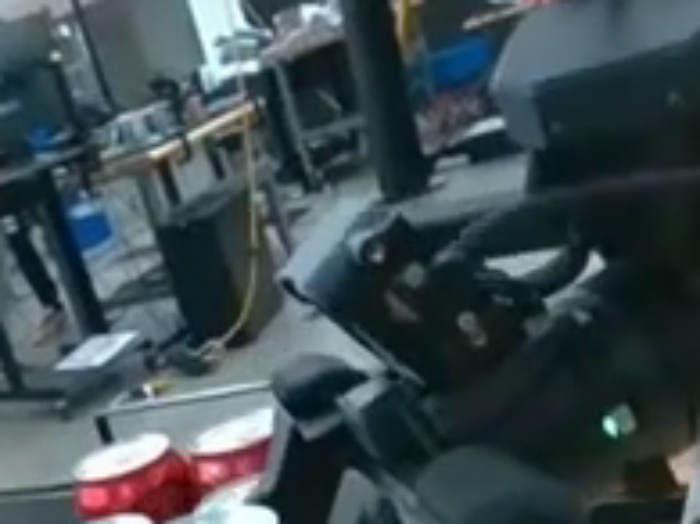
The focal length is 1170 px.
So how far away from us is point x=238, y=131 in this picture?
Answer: About 5.27 m.
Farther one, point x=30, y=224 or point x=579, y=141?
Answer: Point x=30, y=224.
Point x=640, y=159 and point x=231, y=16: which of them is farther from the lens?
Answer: Point x=231, y=16.
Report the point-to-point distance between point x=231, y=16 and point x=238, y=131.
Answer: About 0.75 m.
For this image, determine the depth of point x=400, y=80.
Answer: About 1.21 m.
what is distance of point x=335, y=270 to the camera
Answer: About 0.32 m.
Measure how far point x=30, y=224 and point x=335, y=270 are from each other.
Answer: About 4.54 m.
